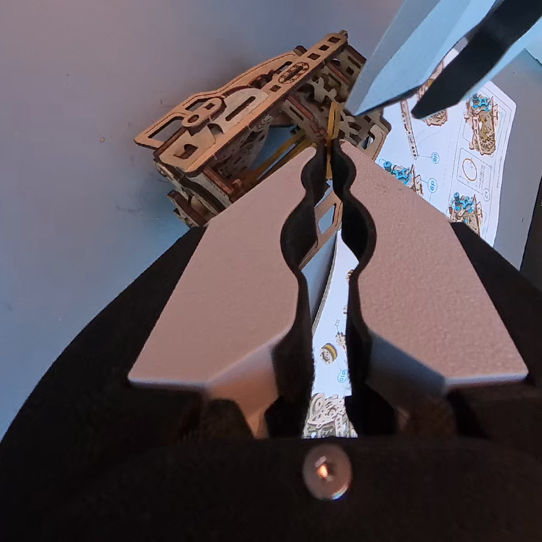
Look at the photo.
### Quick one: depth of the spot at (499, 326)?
7.1 cm

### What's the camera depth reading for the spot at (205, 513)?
5.5 cm

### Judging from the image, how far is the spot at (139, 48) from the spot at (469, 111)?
22.9 cm

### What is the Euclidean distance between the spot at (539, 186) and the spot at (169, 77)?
32.6 cm

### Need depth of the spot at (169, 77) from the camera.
18.0 cm

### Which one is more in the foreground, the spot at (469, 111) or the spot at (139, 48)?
The spot at (139, 48)

